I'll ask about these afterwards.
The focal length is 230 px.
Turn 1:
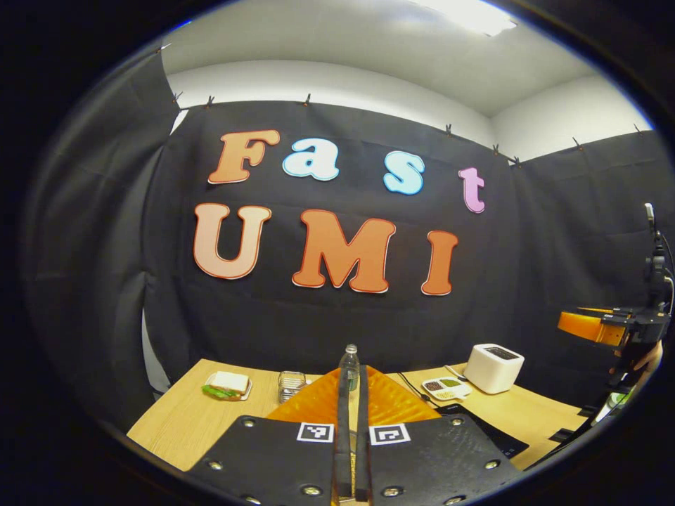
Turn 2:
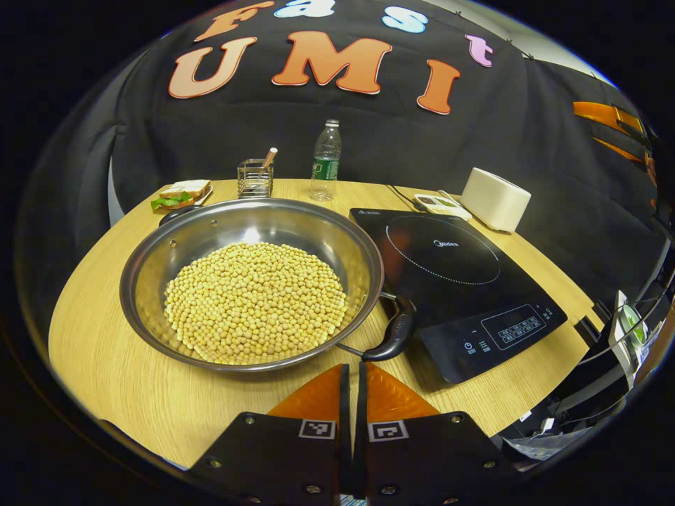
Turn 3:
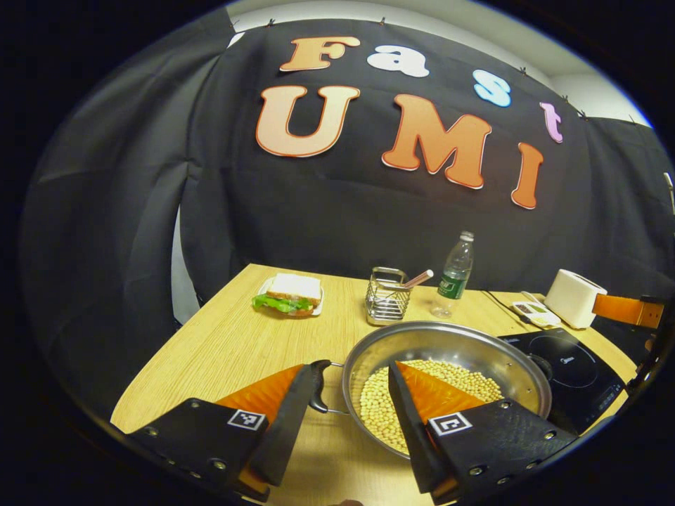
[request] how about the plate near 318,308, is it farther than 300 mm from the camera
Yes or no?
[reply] yes
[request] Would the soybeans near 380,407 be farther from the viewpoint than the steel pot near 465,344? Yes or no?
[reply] no
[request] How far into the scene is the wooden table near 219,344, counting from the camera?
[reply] 286 mm
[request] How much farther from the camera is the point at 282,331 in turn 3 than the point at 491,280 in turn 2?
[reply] 99 mm
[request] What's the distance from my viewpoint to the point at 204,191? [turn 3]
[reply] 631 mm
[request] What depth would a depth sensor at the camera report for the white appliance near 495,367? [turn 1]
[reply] 479 mm
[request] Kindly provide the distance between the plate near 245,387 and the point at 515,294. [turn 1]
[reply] 1197 mm
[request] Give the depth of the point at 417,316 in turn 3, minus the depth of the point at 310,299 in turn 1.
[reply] -343 mm
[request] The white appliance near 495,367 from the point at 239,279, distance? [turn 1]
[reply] 943 mm
